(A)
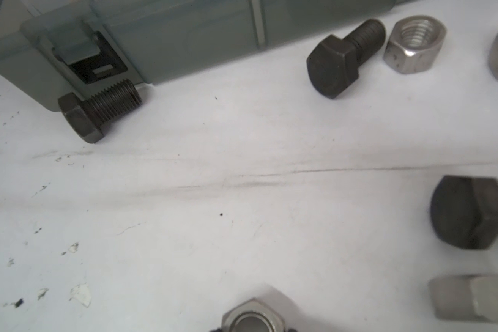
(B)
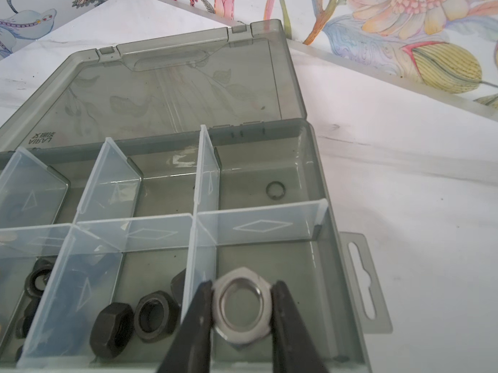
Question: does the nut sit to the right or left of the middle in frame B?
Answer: Left

